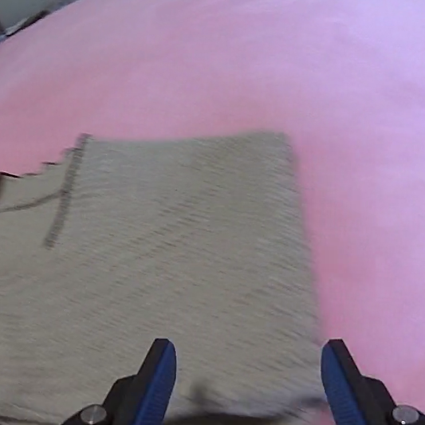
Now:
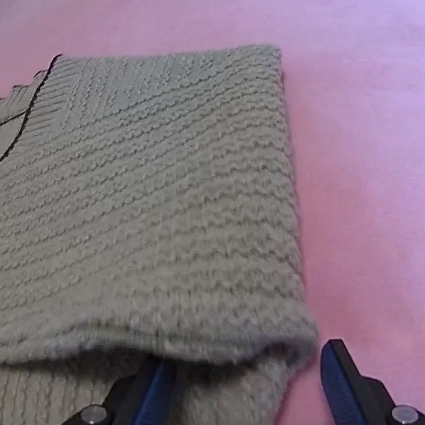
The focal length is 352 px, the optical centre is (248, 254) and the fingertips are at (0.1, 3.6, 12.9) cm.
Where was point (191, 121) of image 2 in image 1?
[221, 213]
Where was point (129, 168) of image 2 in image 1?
[174, 258]
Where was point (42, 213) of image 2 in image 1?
[105, 299]
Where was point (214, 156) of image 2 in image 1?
[248, 253]
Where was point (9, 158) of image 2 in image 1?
[57, 243]
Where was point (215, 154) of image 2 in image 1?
[248, 252]
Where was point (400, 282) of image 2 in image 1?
[395, 338]
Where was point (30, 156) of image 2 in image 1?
[77, 241]
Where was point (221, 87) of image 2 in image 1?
[244, 178]
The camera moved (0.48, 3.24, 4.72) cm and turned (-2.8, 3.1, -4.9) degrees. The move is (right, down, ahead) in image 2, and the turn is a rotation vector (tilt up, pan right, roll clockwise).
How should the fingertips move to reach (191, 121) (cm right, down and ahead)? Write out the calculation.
Same point in image 1: (221, 213)
Lens distortion: too large to triangulate
Depth ≈ 17.9 cm
Right of the camera ≈ -3.1 cm
Down from the camera ≈ -7.2 cm
From the fingertips = (right, down, depth) − fingertips = (-3.1, -7.2, 17.9) − (0.1, 3.6, 12.9) = (-3.2, -10.8, 5.0) cm
Would the fingertips close on that exact spot? no
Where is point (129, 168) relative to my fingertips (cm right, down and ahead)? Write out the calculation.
Same point in image 1: (174, 258)
Lens distortion: too large to triangulate
Depth ≈ 17.2 cm
Right of the camera ≈ -6.2 cm
Down from the camera ≈ -4.5 cm
From the fingertips = (right, down, depth) − fingertips = (-6.2, -4.5, 17.2) − (0.1, 3.6, 12.9) = (-6.3, -8.1, 4.3) cm
Would the fingertips close on that exact spot? no
